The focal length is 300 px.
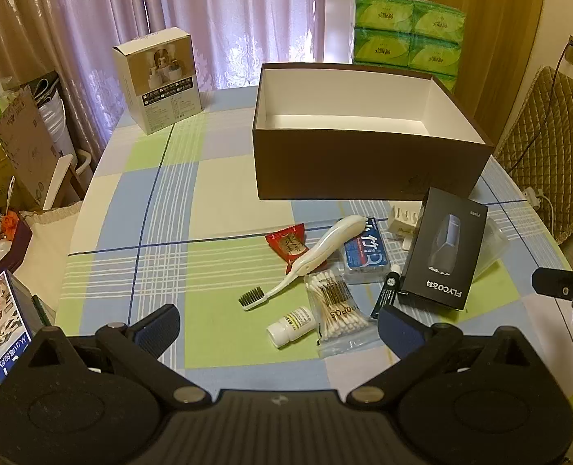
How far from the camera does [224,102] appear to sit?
63.5 centimetres

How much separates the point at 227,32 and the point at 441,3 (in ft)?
3.441

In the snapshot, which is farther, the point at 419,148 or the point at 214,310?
the point at 419,148

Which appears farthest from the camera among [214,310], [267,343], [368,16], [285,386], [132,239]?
[368,16]

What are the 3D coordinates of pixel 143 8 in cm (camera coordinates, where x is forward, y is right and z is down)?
(99.1, -64.1, -102.4)

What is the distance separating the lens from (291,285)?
357mm

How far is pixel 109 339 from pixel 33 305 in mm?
610

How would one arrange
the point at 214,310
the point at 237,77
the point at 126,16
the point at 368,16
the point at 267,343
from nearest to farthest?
the point at 267,343, the point at 214,310, the point at 368,16, the point at 126,16, the point at 237,77

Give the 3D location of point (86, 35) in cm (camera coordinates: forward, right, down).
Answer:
(99.7, -95.7, -95.8)

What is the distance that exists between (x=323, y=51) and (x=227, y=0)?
0.539 meters

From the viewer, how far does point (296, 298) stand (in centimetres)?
34.7

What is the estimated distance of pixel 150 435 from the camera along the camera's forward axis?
44mm

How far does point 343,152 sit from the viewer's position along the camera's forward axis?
0.373m

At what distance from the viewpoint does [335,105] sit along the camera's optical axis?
56.9 cm

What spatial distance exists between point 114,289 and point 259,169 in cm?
25.1

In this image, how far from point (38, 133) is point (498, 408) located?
1.456 metres

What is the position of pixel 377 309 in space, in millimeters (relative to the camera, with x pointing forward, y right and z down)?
(327, 104, 87)

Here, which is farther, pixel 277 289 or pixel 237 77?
pixel 237 77

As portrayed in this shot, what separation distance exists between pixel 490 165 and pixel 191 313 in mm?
600

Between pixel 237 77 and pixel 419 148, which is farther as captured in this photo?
pixel 237 77

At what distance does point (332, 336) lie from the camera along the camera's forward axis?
0.991 ft

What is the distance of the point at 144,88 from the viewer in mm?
484

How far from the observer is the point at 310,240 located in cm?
39.9
